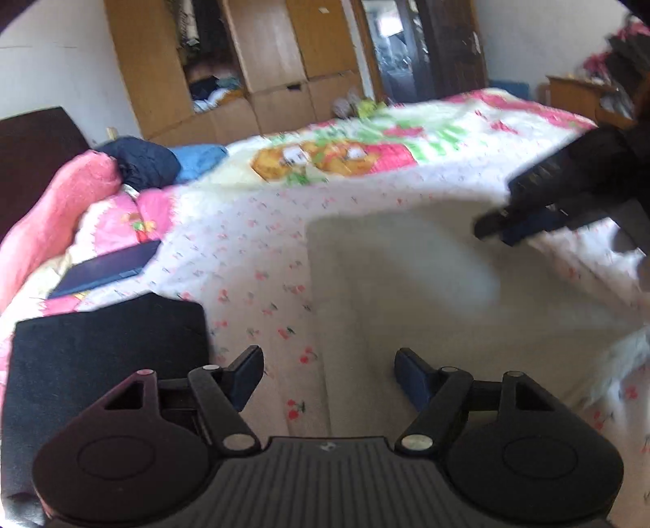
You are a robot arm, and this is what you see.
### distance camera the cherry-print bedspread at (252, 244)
Roughly 369 millimeters

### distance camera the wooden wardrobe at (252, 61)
Roughly 1604 millimeters

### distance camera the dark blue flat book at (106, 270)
Roughly 434 millimeters

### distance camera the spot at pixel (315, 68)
Roughly 1747 millimeters

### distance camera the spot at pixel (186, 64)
Roughly 1579 millimeters

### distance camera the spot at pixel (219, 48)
Roughly 1540 millimeters

